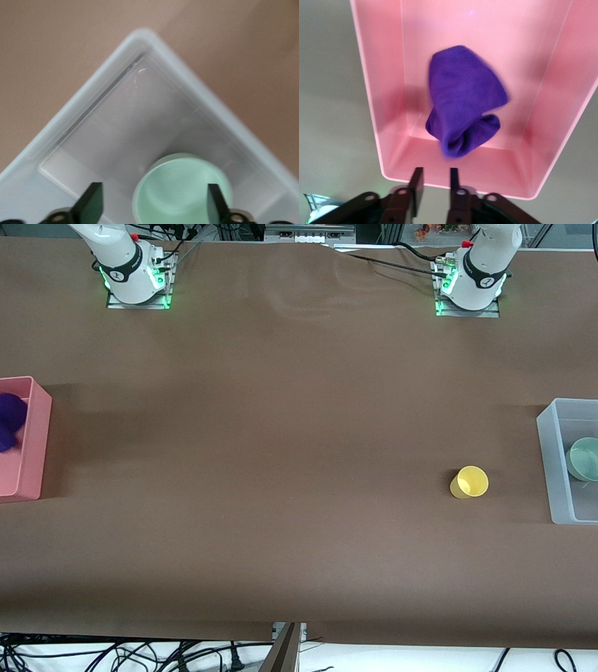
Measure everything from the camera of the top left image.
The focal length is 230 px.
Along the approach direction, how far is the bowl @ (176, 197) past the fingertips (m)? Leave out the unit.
0.161
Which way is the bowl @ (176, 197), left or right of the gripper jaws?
right
